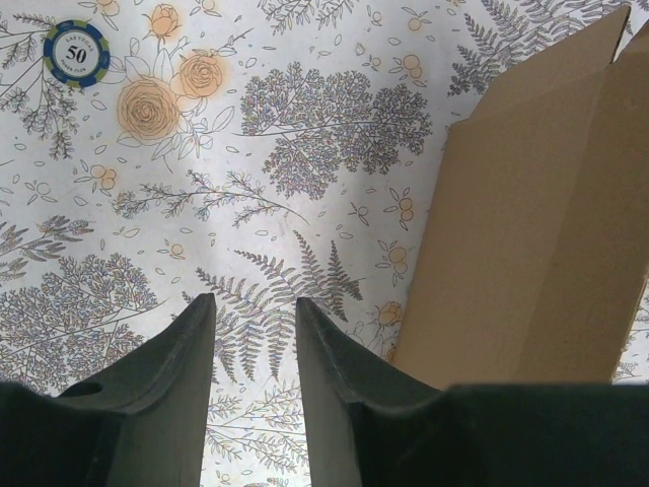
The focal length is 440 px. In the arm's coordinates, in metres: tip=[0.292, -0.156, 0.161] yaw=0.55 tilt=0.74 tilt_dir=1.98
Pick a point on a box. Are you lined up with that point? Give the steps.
Box: pixel (564, 166)
Spot straight below the gripper: (232, 244)
Gap right in the image ≈ 0.100 m
Gap up in the image ≈ 0.047 m
Image right, in the arm's axes = (cos(yaw), sin(yaw)) = (cos(0.55), sin(0.55)) = (0.853, 0.523)
Image up, in the arm's axes = (-sin(yaw), cos(yaw)) = (-0.523, 0.853)
Move = gap right · image right + gap up · image up = 0.100 · (0.853, 0.523) + 0.047 · (-0.523, 0.853) = (0.061, 0.092) m
New position = tip + move = (0.292, -0.156) + (0.061, 0.092) = (0.353, -0.064) m
Distance to move = √(0.061² + 0.092²) = 0.110 m
Lined up (within 0.02 m)? 0.110 ≥ 0.02, so no
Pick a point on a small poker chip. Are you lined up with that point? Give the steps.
Small poker chip: pixel (74, 45)
Spot straight below the gripper: (232, 244)
Gap right in the image ≈ -0.098 m
Gap up in the image ≈ 0.128 m
Image right, in the arm's axes = (cos(yaw), sin(yaw)) = (cos(0.55), sin(0.55)) = (0.853, 0.523)
Image up, in the arm's axes = (-sin(yaw), cos(yaw)) = (-0.523, 0.853)
Move = gap right · image right + gap up · image up = -0.098 · (0.853, 0.523) + 0.128 · (-0.523, 0.853) = (-0.151, 0.058) m
New position = tip + move = (0.292, -0.156) + (-0.151, 0.058) = (0.141, -0.098) m
Distance to move = √((-0.151)² + 0.058²) = 0.162 m
Lined up (within 0.02 m)? 0.162 ≥ 0.02, so no
